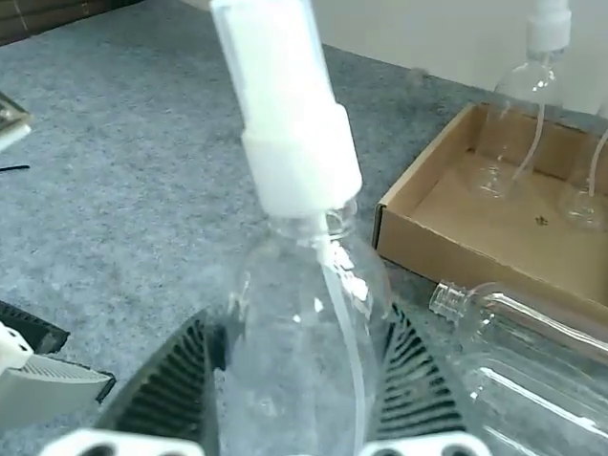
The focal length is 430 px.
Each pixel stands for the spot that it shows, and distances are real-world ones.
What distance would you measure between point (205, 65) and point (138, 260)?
0.960ft

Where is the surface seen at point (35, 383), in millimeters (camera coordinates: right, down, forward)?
(-98, 57, 160)

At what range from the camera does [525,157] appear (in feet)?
1.03

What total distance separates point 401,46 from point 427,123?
0.13m

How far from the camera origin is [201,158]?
14.25 inches

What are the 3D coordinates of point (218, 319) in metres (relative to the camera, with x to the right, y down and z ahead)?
(-0.023, 0.024, 0.115)

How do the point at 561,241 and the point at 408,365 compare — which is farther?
the point at 561,241

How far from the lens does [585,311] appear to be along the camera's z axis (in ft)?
0.68

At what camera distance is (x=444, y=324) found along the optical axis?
9.46 inches

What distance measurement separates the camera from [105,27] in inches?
23.20

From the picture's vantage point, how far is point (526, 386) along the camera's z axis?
21.3 centimetres

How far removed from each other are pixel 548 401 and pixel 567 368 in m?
0.02

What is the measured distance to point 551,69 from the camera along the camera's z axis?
0.25 m

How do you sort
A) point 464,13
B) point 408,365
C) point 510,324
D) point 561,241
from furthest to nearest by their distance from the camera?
1. point 464,13
2. point 561,241
3. point 510,324
4. point 408,365

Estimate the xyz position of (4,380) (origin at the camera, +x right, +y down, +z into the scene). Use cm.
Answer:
(-10.3, 5.2, 15.0)

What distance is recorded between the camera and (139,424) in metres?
0.08

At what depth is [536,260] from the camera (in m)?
0.27

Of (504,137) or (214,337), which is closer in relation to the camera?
(214,337)

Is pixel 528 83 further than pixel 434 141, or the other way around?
pixel 434 141

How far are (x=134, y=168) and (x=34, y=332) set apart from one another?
0.570 feet

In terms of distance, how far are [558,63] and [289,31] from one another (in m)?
0.40

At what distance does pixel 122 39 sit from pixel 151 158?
11.13 inches

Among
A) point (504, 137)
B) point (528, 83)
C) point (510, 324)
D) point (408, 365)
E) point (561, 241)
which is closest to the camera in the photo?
point (408, 365)
